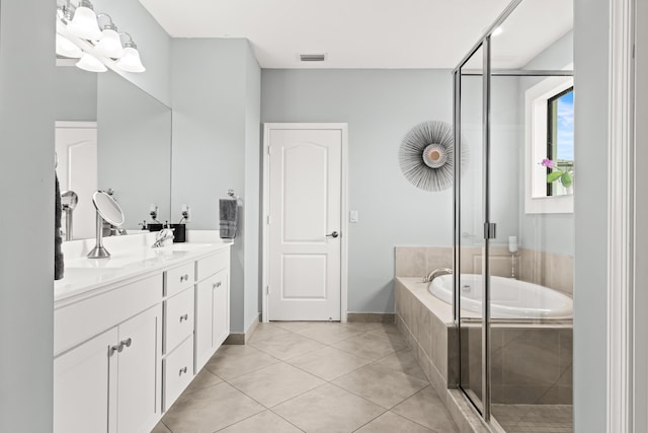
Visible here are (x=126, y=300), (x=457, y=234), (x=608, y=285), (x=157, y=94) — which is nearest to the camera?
(x=608, y=285)

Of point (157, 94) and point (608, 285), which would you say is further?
point (157, 94)

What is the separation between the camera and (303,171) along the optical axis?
13.8ft

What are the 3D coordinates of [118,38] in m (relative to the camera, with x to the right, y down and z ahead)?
(-1.19, -1.04, 2.35)

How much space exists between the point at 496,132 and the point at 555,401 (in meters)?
1.09

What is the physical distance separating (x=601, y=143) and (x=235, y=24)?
9.73 ft

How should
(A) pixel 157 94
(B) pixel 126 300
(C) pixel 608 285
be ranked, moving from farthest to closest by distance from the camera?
(A) pixel 157 94 > (B) pixel 126 300 > (C) pixel 608 285

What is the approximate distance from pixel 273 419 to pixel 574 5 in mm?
2228

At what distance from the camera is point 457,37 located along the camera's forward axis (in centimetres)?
345

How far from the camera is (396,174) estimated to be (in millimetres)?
4184

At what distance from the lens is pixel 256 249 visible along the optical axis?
400cm

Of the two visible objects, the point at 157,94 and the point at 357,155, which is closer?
the point at 157,94

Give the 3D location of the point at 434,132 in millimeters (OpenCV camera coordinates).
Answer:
(1138, -863, 4145)

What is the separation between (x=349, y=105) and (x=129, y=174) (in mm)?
2348

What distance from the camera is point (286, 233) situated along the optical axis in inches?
165

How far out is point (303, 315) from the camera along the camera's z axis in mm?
4188

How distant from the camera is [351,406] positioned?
236 centimetres

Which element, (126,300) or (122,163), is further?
(122,163)

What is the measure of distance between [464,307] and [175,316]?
1.57 meters

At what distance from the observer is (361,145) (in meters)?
4.19

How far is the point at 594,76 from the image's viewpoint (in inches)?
40.3

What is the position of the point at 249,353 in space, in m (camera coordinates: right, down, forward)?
(-0.60, 1.10, 3.25)

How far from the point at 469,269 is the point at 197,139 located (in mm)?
2476
